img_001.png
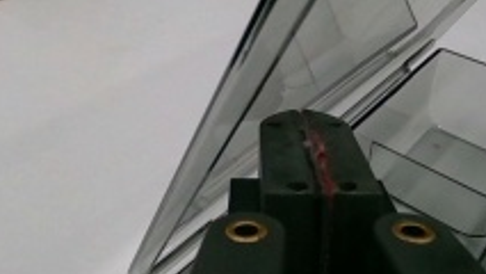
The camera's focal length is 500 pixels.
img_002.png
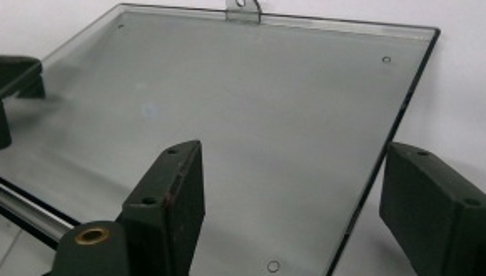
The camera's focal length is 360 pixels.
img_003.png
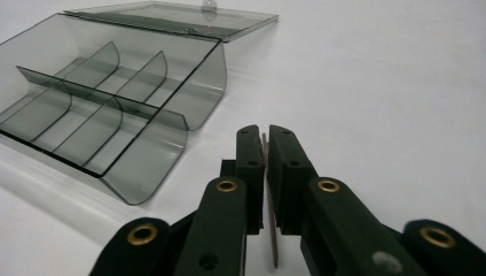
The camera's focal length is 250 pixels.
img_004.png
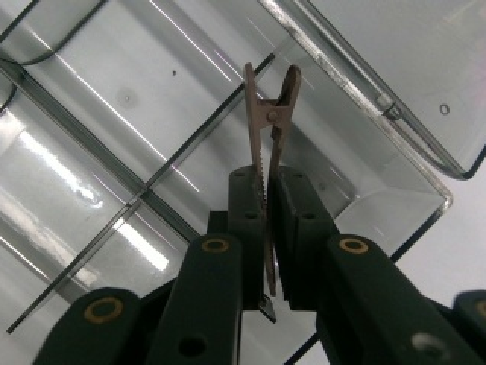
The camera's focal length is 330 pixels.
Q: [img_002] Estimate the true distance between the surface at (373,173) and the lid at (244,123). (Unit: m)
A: 0.058
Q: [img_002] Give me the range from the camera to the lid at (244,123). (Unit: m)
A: 0.157
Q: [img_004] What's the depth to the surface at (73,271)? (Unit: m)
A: 0.125
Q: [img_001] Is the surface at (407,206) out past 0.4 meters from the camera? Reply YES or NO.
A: NO
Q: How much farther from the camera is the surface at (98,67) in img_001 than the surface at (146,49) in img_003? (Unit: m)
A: 0.090
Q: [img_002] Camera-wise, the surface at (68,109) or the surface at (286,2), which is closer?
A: surface at (286,2)
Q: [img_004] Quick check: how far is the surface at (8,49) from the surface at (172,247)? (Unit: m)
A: 0.086
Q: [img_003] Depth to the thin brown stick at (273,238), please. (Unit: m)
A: 0.129
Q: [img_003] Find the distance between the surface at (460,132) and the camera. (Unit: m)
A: 0.162
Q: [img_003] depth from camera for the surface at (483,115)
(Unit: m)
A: 0.169
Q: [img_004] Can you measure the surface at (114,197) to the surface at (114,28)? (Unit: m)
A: 0.061
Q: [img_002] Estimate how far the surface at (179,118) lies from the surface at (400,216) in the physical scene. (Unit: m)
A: 0.114
